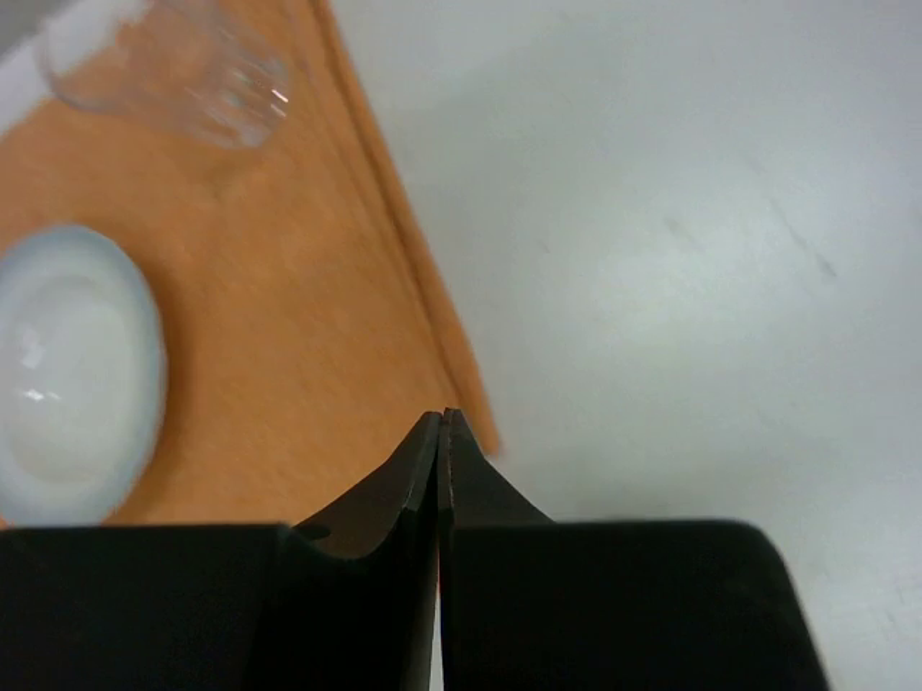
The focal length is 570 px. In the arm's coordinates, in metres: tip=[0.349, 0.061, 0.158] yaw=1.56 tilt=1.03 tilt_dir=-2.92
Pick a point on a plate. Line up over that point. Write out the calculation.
Plate: at (65, 375)
Where the gripper would land: (550, 419)
Offset right in the image ≈ -0.303 m
Offset up in the image ≈ 0.030 m
Image right, in the arm's axes = (cos(yaw), sin(yaw)) = (cos(1.56), sin(1.56)) = (0.011, 1.000)
Image up, in the arm's axes = (-sin(yaw), cos(yaw)) = (-1.000, 0.011)
Move = offset right · image right + offset up · image up = -0.303 · (0.011, 1.000) + 0.030 · (-1.000, 0.011) = (-0.033, -0.303) m
New position = tip + move = (0.349, 0.061) + (-0.033, -0.303) = (0.316, -0.242) m
Distance to move = √((-0.033)² + (-0.303)²) = 0.305 m
Already lined up (within 0.02 m)? 0.305 ≥ 0.02, so no
